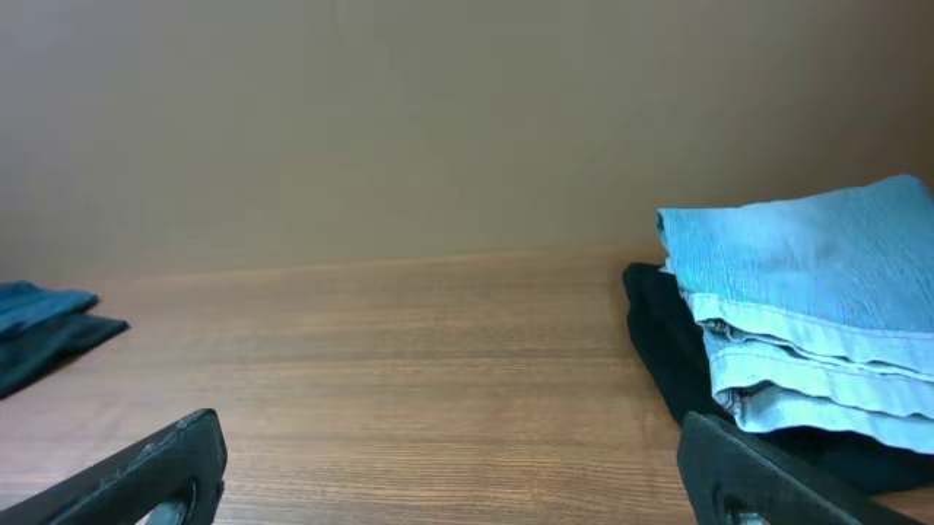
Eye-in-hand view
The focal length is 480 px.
The cloth located at [880, 468] lies ahead of the gripper tips, along the gripper axis, by 12 cm.
The side-to-side move that centers the gripper on the cloth located at [880, 468] is 23 cm to the right.
The up/down offset of the cloth located at [880, 468] from the tool axis, in the gripper's frame, is 14 cm down.
